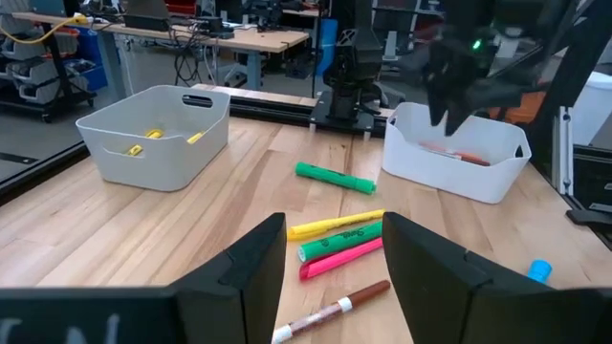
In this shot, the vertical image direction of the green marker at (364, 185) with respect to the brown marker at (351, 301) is up.
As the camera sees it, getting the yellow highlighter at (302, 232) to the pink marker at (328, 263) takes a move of 0.027 m right, 0.023 m down and 0.043 m back.
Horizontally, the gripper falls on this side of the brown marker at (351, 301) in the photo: left
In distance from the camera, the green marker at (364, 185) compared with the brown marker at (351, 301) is farther.
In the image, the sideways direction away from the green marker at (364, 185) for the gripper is left.
